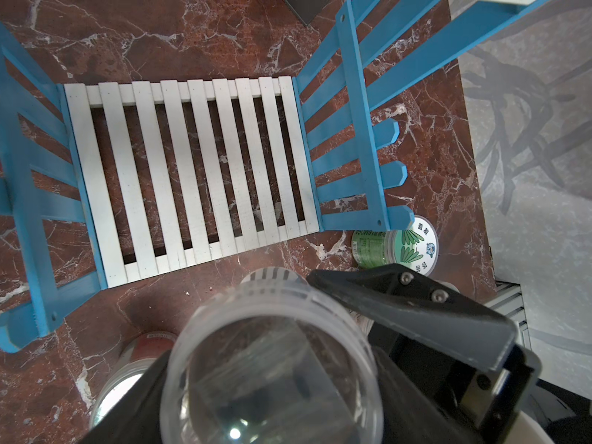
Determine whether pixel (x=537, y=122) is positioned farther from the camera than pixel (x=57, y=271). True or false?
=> true
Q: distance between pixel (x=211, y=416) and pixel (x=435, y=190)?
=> 52 cm
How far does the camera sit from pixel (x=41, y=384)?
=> 24 cm
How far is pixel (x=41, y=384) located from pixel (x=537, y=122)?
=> 84 cm
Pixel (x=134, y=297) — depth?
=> 28 cm
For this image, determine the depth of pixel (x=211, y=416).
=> 7 cm
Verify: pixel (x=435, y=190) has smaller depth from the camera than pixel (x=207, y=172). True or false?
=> false
